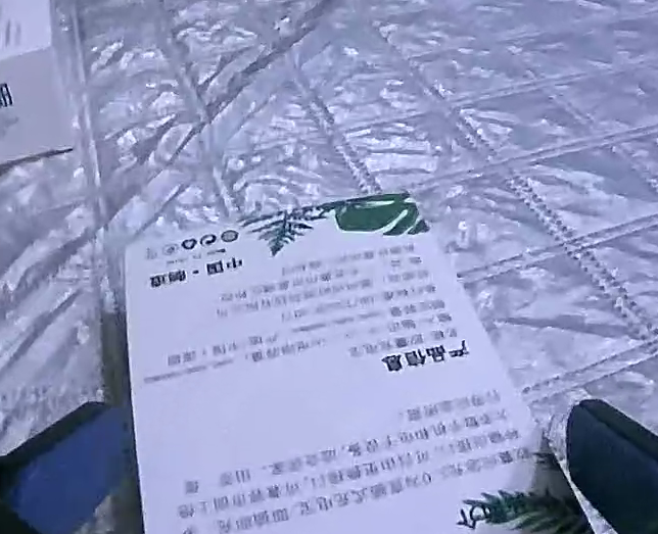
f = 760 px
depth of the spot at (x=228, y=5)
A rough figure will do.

roughly 45 centimetres

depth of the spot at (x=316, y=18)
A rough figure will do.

roughly 41 centimetres

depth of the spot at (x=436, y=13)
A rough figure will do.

roughly 41 centimetres

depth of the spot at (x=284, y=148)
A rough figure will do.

roughly 31 centimetres

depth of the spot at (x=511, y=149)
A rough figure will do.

roughly 30 centimetres

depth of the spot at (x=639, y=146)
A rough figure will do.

roughly 30 centimetres

